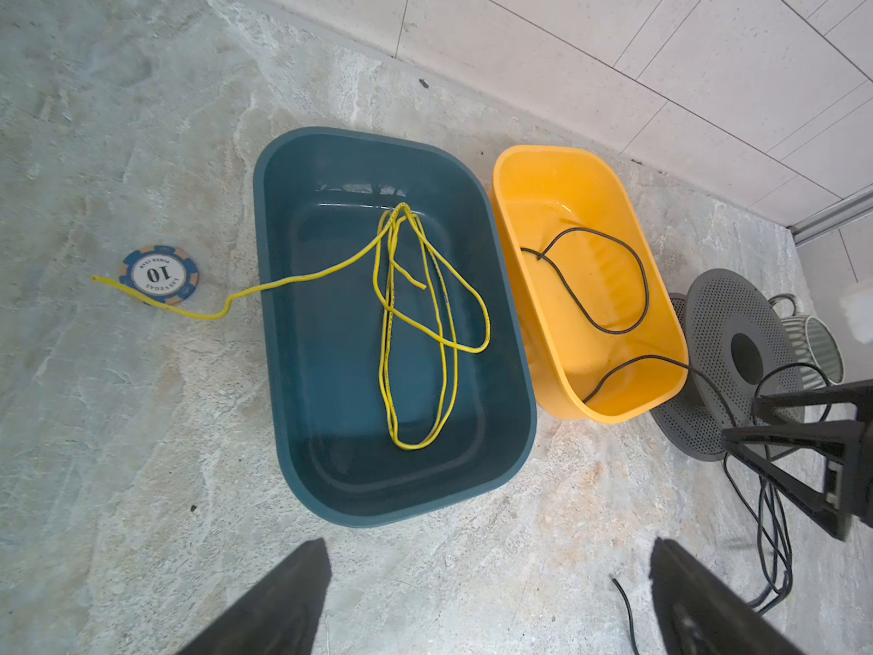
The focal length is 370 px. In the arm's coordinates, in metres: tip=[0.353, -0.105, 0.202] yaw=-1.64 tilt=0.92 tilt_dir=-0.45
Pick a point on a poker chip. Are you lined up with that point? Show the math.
Poker chip: pixel (158, 274)
Spot straight below the gripper: (383, 528)
Error right in the image ≈ -0.147 m
Error up in the image ≈ 0.144 m
Image right, in the arm's axes = (cos(yaw), sin(yaw)) = (cos(-1.64), sin(-1.64)) = (-0.069, -0.998)
Image up, in the arm's axes = (-sin(yaw), cos(yaw)) = (0.998, -0.069)
Move = error right * image right + error up * image up = -0.147 * (-0.069, -0.998) + 0.144 * (0.998, -0.069) = (0.154, 0.137) m
New position = tip + move = (0.353, -0.105) + (0.154, 0.137) = (0.507, 0.032) m
Distance to move = sqrt(0.154^2 + 0.137^2) = 0.206 m
Lined up (within 0.02 m)? 0.206 >= 0.02, so no
